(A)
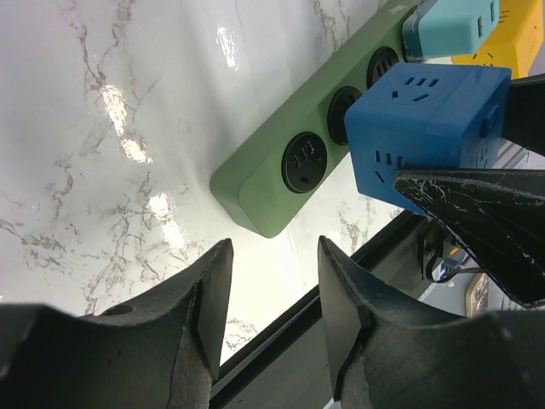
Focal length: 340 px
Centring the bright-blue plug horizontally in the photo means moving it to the left.
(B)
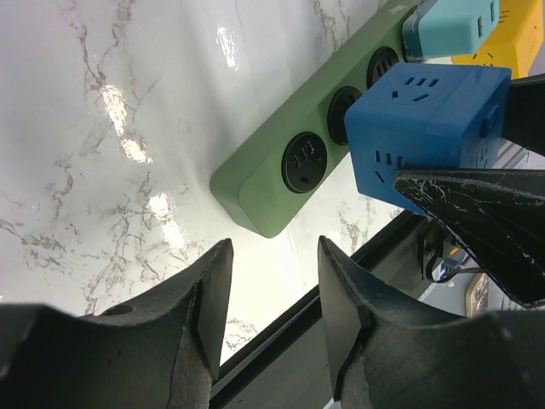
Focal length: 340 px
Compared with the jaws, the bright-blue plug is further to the right in the image.
